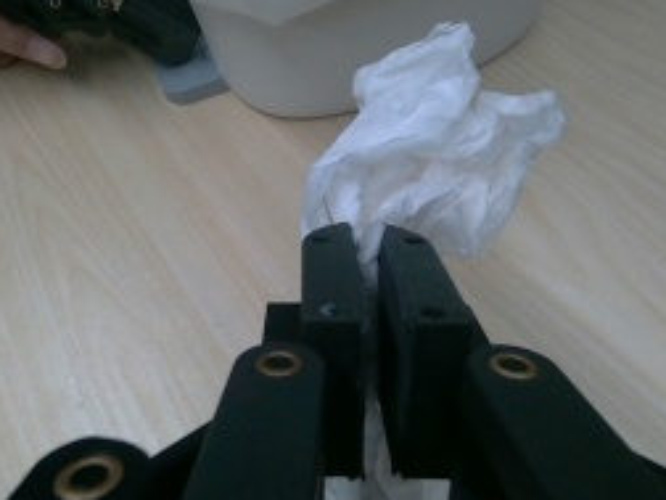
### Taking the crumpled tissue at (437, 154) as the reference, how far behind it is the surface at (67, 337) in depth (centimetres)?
11.9

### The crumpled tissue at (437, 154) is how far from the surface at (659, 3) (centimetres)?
25.9

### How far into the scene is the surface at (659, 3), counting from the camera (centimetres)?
30.4

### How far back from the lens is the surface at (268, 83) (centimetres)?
26.3

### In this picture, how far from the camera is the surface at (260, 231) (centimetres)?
25.8

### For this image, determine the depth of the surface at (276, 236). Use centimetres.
25.7

